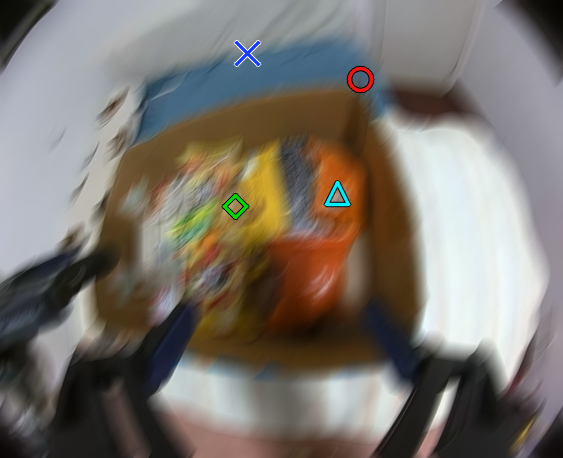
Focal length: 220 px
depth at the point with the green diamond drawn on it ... 262 mm
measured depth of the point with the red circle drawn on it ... 810 mm
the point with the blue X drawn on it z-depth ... 984 mm
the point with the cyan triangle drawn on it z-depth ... 211 mm
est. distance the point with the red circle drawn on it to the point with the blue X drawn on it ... 720 mm
